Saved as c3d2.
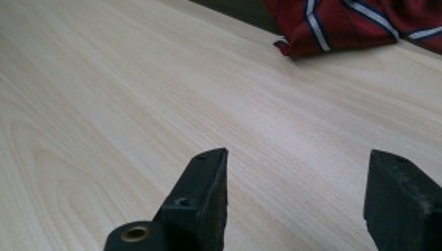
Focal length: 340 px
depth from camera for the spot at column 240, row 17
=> 24.8 cm
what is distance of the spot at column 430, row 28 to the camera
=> 17.8 cm
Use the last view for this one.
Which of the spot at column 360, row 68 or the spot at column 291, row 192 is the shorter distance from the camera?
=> the spot at column 291, row 192
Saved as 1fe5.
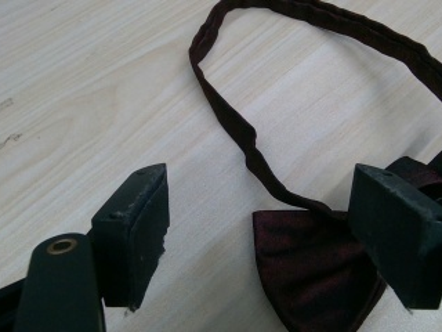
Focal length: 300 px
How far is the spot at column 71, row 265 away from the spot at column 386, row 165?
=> 13.8 cm
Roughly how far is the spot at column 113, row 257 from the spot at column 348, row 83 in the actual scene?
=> 15.0 cm
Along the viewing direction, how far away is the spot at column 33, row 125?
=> 17.1 cm
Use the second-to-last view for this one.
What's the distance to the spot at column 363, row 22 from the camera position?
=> 18.9 cm
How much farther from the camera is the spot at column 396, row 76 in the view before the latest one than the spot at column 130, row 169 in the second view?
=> 2.4 cm
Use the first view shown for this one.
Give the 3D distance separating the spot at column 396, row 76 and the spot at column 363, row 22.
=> 3.7 cm
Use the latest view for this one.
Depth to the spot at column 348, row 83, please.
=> 16.4 cm
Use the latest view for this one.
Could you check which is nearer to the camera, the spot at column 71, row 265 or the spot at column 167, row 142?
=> the spot at column 71, row 265
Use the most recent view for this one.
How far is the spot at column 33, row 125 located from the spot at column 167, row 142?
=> 7.8 cm
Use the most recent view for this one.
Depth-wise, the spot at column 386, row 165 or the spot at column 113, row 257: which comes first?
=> the spot at column 113, row 257
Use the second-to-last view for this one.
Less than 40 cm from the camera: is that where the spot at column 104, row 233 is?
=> yep
